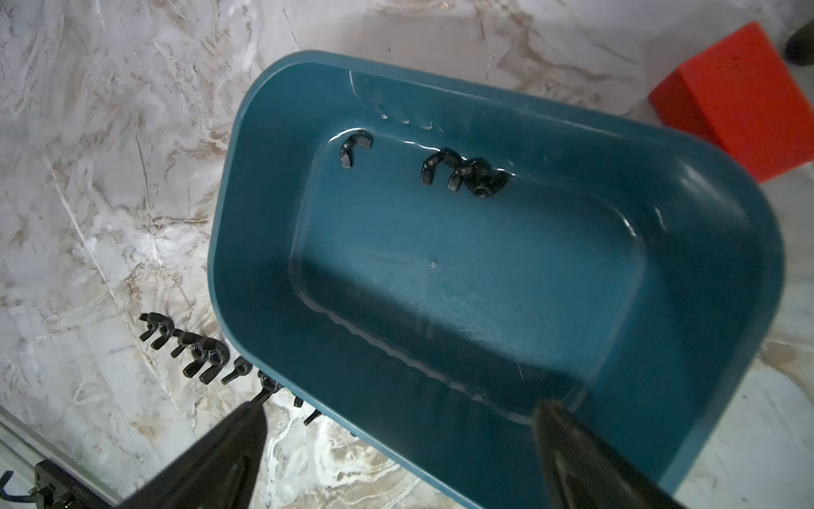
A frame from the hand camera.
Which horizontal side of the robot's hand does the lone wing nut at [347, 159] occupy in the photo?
Left
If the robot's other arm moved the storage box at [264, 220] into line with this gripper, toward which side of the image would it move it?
Right
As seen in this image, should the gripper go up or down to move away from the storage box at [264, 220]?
Down
